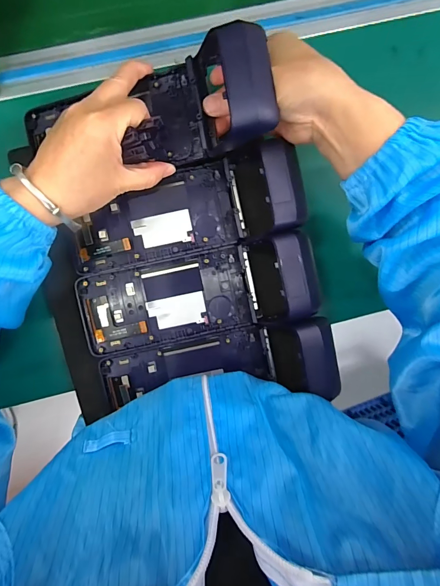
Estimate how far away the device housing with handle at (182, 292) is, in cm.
31.0
